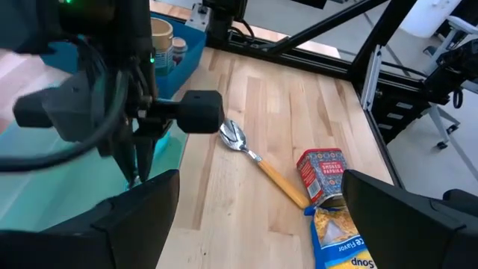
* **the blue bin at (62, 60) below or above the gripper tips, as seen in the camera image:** above
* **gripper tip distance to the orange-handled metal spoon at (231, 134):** 28 cm
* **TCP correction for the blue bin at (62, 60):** 31 cm to the left / 4 cm up
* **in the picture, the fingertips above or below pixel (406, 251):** above
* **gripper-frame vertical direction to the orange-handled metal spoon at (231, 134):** down
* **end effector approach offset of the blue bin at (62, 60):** 32 cm
